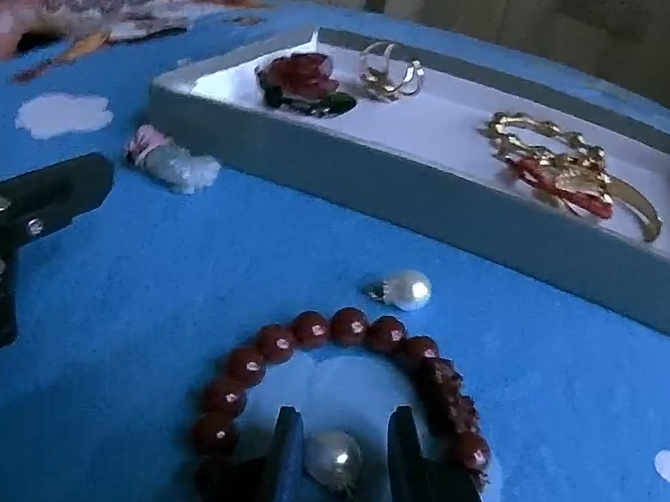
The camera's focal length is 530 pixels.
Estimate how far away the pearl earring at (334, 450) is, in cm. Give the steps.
True span ~ 1.4 cm
Opposite edges: (321, 485), (343, 431)
Apparent span = sqrt((343 - 321)**2 + (485 - 431)**2) = 58 px
Distance from the camera = focal length * true span / apparent span = 530 * 1.4 / 58 = 12.8 cm
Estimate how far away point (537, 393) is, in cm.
15.5
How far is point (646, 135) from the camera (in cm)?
28.8
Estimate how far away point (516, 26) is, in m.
0.89
